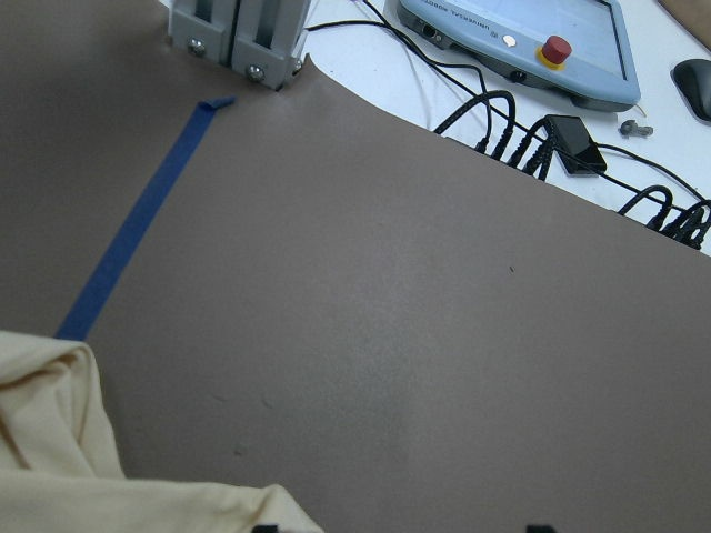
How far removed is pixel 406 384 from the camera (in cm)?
23.3

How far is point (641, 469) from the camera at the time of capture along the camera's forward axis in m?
0.254

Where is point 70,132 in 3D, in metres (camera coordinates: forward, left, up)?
(0.237, 0.132, 0.061)

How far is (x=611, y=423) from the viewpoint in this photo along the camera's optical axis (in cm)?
26.1

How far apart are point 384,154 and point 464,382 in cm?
13.7

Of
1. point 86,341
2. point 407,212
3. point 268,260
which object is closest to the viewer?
point 86,341

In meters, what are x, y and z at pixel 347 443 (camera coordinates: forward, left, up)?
(0.211, 0.004, -0.073)

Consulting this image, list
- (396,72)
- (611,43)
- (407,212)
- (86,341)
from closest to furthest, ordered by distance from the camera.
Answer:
(86,341)
(407,212)
(396,72)
(611,43)

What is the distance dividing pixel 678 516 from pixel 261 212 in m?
0.251

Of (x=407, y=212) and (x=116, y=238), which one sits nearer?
(x=116, y=238)

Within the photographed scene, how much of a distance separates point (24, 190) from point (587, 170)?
1.591 ft

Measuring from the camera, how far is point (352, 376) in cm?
22.6

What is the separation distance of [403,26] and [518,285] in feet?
1.262

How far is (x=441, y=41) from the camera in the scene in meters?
0.544

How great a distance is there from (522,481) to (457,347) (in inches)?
2.59

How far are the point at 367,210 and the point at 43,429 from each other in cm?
17.3

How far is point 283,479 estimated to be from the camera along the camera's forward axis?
196mm

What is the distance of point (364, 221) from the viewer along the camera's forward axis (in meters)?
0.270

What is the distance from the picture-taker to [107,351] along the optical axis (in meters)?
0.198

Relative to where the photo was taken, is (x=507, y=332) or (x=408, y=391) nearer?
(x=408, y=391)

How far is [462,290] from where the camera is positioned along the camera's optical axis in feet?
0.886

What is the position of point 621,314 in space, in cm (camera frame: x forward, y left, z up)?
(30.1, -15.5, -2.9)
